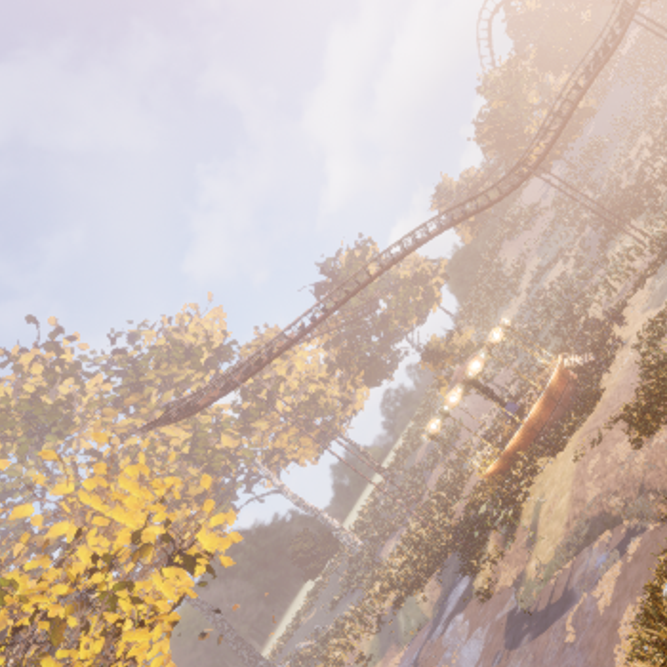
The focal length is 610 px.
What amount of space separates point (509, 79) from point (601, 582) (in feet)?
153

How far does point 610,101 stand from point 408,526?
57519mm

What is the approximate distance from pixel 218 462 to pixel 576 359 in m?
38.1

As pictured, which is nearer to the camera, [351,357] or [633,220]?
[633,220]

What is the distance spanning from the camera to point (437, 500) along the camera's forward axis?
42.9 m

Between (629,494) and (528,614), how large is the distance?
17.7 ft

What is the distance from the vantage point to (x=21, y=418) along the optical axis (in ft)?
201

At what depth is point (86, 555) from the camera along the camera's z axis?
17410 millimetres

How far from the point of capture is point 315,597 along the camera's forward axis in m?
70.9

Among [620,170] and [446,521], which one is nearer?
[446,521]

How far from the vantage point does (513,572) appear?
21.8 meters

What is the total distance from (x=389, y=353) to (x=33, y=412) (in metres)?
33.4

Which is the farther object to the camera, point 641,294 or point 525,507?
point 641,294

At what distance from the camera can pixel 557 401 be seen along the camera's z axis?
2939 centimetres

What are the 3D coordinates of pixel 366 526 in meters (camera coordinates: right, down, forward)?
(4.20, 20.28, 67.64)

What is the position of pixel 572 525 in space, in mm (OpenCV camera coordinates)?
(7201, 5656, 17811)

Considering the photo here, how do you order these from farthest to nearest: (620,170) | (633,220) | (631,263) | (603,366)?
(620,170) → (633,220) → (631,263) → (603,366)

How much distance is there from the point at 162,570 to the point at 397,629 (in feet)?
71.3

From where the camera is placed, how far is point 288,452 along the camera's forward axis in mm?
71848

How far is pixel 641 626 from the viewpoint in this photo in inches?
428

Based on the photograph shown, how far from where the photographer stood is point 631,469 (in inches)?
603

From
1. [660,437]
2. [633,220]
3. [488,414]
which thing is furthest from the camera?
[488,414]

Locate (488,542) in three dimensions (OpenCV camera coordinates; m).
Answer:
(6.81, 8.81, 26.25)
